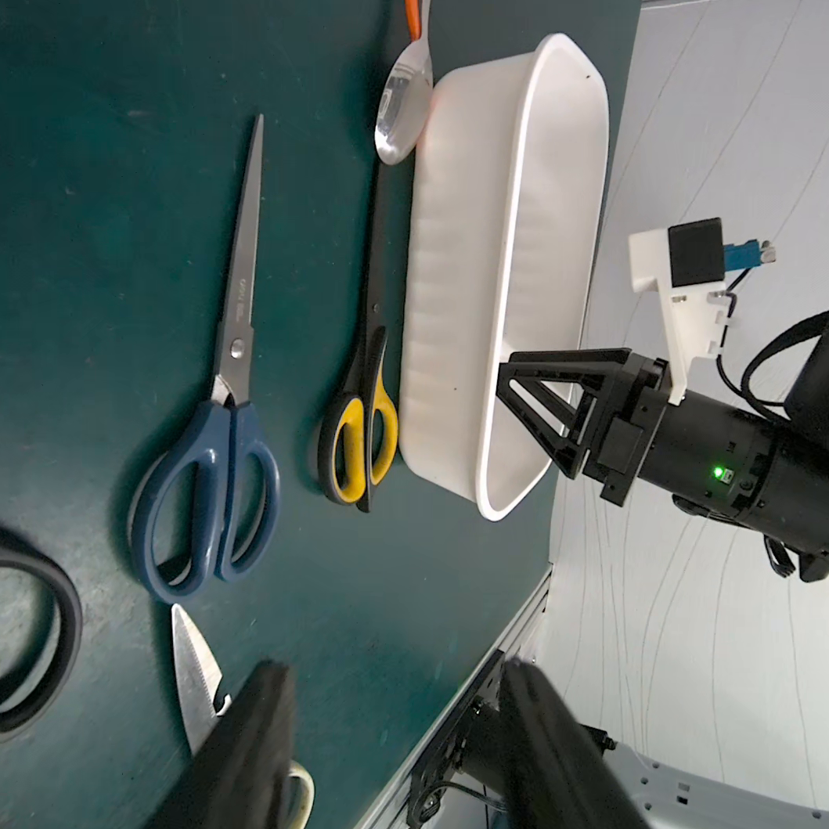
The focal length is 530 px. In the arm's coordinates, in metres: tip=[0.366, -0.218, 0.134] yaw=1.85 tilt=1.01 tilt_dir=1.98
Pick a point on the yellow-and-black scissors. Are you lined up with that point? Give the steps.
Yellow-and-black scissors: at (353, 461)
Going straight down, the gripper lands at: (54, 499)
Gap right in the image ≈ 0.131 m
Gap up in the image ≈ -0.043 m (measured parallel to the ground, though from here the point appears above the landing spot)
Image right, in the arm's axes = (cos(yaw), sin(yaw)) = (cos(1.85), sin(1.85)) = (-0.276, 0.961)
Image up, in the arm's axes = (-sin(yaw), cos(yaw)) = (-0.961, -0.276)
Move = gap right × image right + gap up × image up = 0.131 × (-0.276, 0.961) + (-0.043) × (-0.961, -0.276) = (0.005, 0.138) m
Goal = tip + move = (0.366, -0.218) + (0.005, 0.138) = (0.371, -0.080) m
Length of the move = √(0.005² + 0.138²) = 0.138 m
Lined up (within 0.02 m)? 0.138 ≥ 0.02, so no
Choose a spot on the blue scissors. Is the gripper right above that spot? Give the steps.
Blue scissors: at (222, 438)
Going straight down, the gripper lands at: (54, 499)
Gap right in the image ≈ 0.053 m
Gap up in the image ≈ 0.000 m
Image right, in the arm's axes = (cos(yaw), sin(yaw)) = (cos(1.85), sin(1.85)) = (-0.276, 0.961)
Image up, in the arm's axes = (-sin(yaw), cos(yaw)) = (-0.961, -0.276)
Move = gap right × image right + gap up × image up = 0.053 × (-0.276, 0.961) + 0.000 × (-0.961, -0.276) = (-0.015, 0.051) m
Goal = tip + move = (0.366, -0.218) + (-0.015, 0.051) = (0.351, -0.167) m
Length of the move = √((-0.015)² + 0.051²) = 0.053 m
Lined up (within 0.02 m)? 0.053 ≥ 0.02, so no
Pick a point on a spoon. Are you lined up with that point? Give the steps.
Spoon: at (410, 80)
Going straight down, the gripper lands at: (54, 499)
Gap right in the image ≈ 0.177 m
Gap up in the image ≈ 0.124 m
Image right, in the arm's axes = (cos(yaw), sin(yaw)) = (cos(1.85), sin(1.85)) = (-0.276, 0.961)
Image up, in the arm's axes = (-sin(yaw), cos(yaw)) = (-0.961, -0.276)
Move = gap right × image right + gap up × image up = 0.177 × (-0.276, 0.961) + 0.124 × (-0.961, -0.276) = (-0.168, 0.136) m
Goal = tip + move = (0.366, -0.218) + (-0.168, 0.136) = (0.198, -0.082) m
Length of the move = √((-0.168)² + 0.136²) = 0.216 m
Lined up (within 0.02 m)? 0.216 ≥ 0.02, so no
